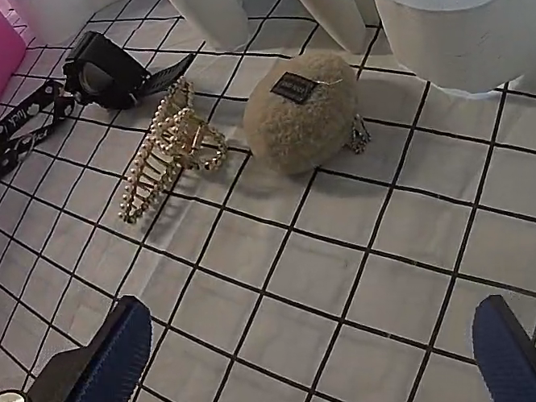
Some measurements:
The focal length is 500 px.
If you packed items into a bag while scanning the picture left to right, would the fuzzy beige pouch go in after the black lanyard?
yes
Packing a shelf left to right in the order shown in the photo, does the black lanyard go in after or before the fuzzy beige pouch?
before
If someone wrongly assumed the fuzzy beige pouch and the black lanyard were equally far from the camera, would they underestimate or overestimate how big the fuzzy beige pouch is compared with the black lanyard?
overestimate
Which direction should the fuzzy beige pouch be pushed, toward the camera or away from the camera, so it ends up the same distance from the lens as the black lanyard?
away from the camera
